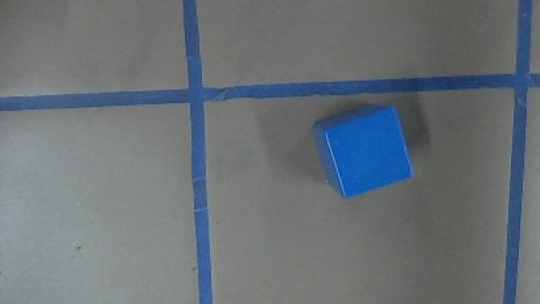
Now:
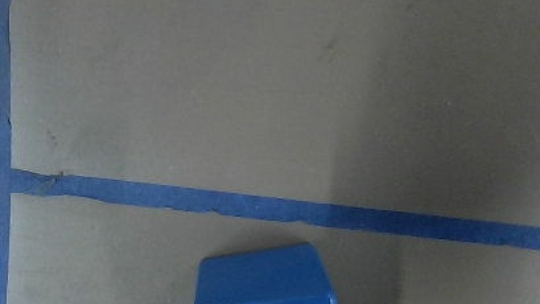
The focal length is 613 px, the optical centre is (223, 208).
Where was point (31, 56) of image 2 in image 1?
[209, 23]
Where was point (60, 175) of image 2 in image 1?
[230, 87]
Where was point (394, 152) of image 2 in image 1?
[410, 44]
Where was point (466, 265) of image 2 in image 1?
[462, 103]
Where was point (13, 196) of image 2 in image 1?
[205, 103]
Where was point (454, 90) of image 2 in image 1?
[437, 4]
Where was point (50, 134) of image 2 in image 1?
[223, 64]
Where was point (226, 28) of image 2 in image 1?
out of view
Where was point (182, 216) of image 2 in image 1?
[299, 100]
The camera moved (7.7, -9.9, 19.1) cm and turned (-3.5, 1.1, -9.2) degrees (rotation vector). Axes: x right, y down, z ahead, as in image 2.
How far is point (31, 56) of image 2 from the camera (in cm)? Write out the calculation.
Same point in image 1: (209, 23)
Lens distortion: small
Corrected for the turn = (209, 23) rotated by (3.5, -1.1, 9.2) degrees = (230, -19)
Parallax in x = 230 − 31 = 199 px
Pixels from centre = 230 − 223 = 7 px
Depth = (focal length × move right − pixels from centre × move ahead) / parallax = (613 × 7.7 − 7 × 19.1) / 199 = (4720.1 − 133.7) / 199 = 4586.4 / 199 = 23.0 cm
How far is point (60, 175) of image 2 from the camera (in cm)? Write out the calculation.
Same point in image 1: (230, 87)
Lens distortion: small
Corrected for the turn = (230, 87) rotated by (3.5, -1.1, 9.2) degrees = (241, 50)
Parallax in x = 241 − 60 = 181 px
Pixels from centre = 241 − 223 = 18 px
Depth = (focal length × move right − pixels from centre × move ahead) / parallax = (613 × 7.7 − 18 × 19.1) / 181 = (4720.1 − 343.8) / 181 = 4376.3 / 181 = 24.2 cm
